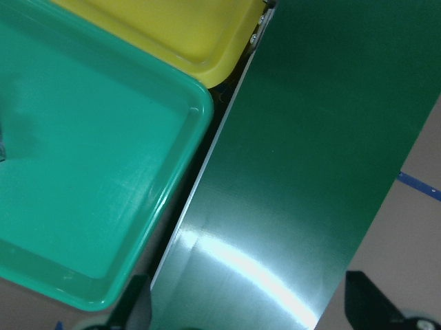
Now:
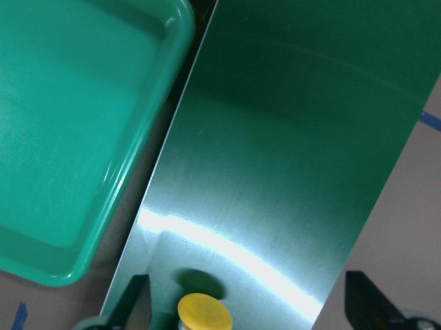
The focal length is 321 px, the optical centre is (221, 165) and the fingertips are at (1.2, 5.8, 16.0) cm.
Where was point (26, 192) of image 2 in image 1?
[70, 232]
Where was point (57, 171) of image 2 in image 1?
[96, 216]
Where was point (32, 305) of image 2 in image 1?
[68, 324]
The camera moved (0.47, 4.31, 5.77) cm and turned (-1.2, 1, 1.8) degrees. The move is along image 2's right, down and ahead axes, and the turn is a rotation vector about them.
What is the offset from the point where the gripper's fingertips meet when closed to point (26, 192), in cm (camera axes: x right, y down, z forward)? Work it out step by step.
Same point in image 1: (70, 232)
Lens distortion: small
Without the rotation = (70, 232) rotated by (1.2, -1, -1.8) degrees = (66, 230)
Disparity in x = 66 - 26 = 40 px
Pixels from centre = 66 - 221 = -155 px
Depth = (focal length · move right - pixels from centre · move ahead) / disparity = (321 · 0.47 - (-155) · 5.77) / 40 = (150.87 - (-894.35)) / 40 = 1045.22 / 40 = 26.1 cm
Right of the camera ≈ -16.0 cm
Down from the camera ≈ 2.3 cm
Offset = (right, down, depth) - fingertips = (-16.0, 2.3, 26.1) - (1.2, 5.8, 16.0) = (-17.2, -3.5, 10.1) cm
If I closed now, would that point be between the fingertips? no
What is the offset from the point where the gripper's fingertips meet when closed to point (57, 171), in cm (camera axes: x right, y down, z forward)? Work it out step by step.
Same point in image 1: (96, 216)
Lens distortion: small
Without the rotation = (96, 216) rotated by (1.2, -1, -1.8) degrees = (91, 213)
Disparity in y = 213 - 171 = 42 px
Pixels from centre = 213 - 165 = 48 px
Depth = (focal length · move down - pixels from centre · move ahead) / disparity = (321 · 4.31 - 48 · 5.77) / 42 = (1383.51 - 276.96) / 42 = 1106.55 / 42 = 26.3 cm
Right of the camera = (x - centre x) · depth / focal length = (57 - 221) · 26.3 / 321 = -13.4 cm
Down from the camera = (y - centre y) · depth / focal length = (171 - 165) · 26.3 / 321 = 0.5 cm
Offset = (right, down, depth) - fingertips = (-13.4, 0.5, 26.3) - (1.2, 5.8, 16.0) = (-14.6, -5.3, 10.3) cm
If I closed now, would that point be between the fingertips? no
